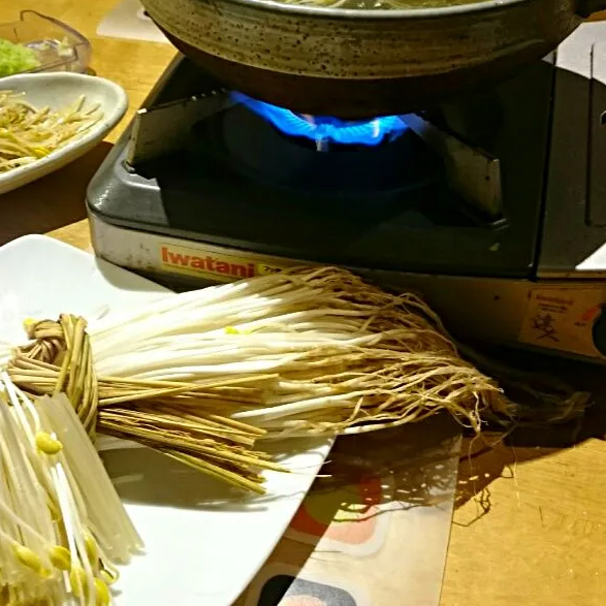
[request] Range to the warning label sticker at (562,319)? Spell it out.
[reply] Four hundred eighty-nine millimetres.
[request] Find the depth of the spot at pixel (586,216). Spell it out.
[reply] Four hundred ninety-two millimetres.
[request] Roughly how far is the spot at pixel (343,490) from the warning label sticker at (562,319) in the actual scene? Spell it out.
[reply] One hundred seventeen millimetres.
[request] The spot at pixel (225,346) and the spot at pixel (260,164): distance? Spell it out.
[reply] Ninety-eight millimetres.
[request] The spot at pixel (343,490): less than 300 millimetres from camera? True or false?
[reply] False.
